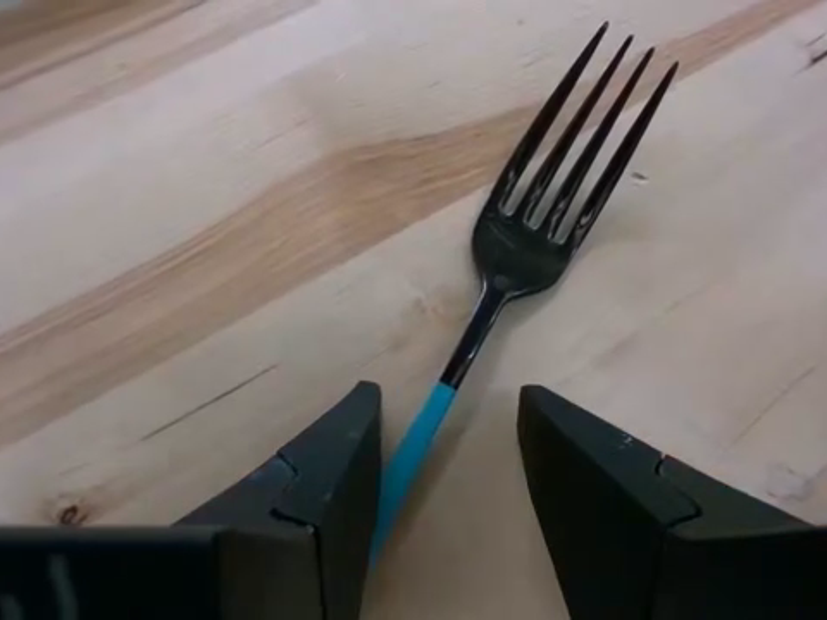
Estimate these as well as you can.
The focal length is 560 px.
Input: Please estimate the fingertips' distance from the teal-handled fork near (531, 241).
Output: 3.6 cm
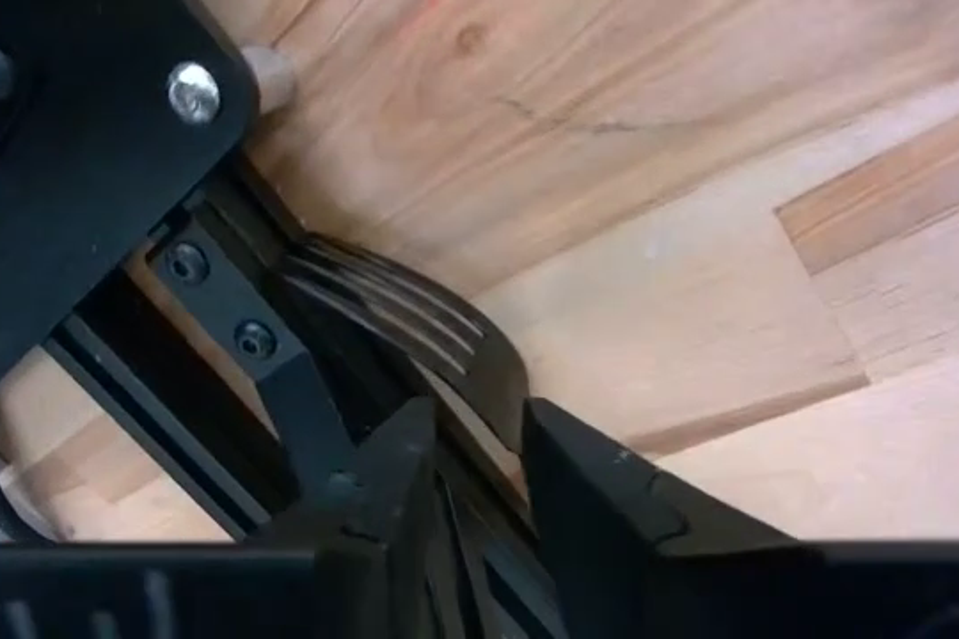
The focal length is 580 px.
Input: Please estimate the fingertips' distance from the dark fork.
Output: 2.6 cm
